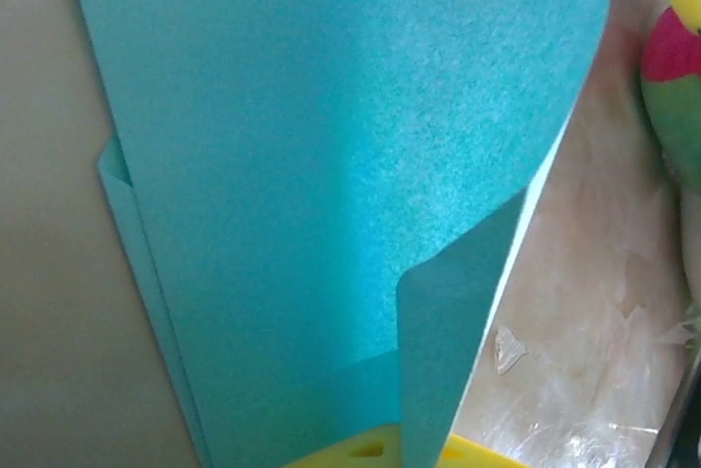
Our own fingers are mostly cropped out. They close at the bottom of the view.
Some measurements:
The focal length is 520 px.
Q: in the end effector's frame, how should the end effector translate to align with the broad sheet at column 345, row 142? Measure in cm. Round it. Reply in plain English.

Slide 1 cm to the left and 5 cm up.

